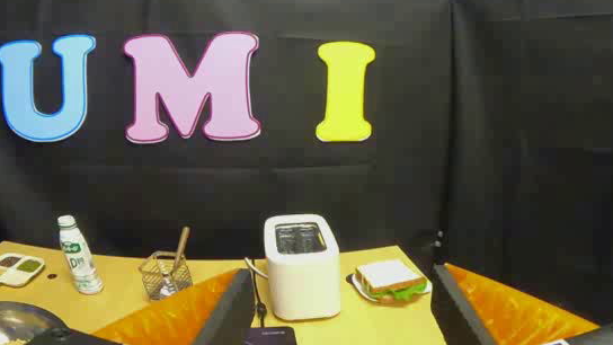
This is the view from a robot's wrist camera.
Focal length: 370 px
Measured from the camera, the plate located at 361,286 is 72.3 centimetres away.
Between the white bottle located at 74,255 and the surface at 524,339, the one lying at greater depth is the white bottle located at 74,255.
From the viewpoint of this photo, the white toaster located at 303,266 is 58.9 centimetres away.
The camera sees the stick located at 183,244 at a depth of 75.8 centimetres.
In terms of distance to the camera, between the surface at 205,265 and the surface at 145,336 the larger belongs to the surface at 205,265.
Of the surface at 605,283 and the surface at 521,301, the one with the larger depth is the surface at 605,283.
